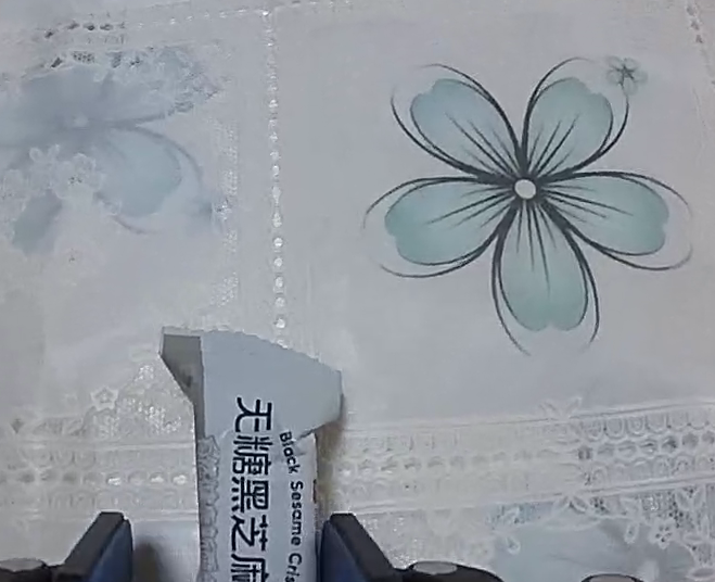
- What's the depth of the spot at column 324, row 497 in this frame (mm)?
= 173
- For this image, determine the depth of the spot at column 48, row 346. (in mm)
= 188
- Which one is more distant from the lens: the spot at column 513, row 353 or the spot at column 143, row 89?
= spot at column 143, row 89
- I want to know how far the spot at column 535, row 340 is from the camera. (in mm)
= 186
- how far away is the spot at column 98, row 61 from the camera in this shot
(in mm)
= 222
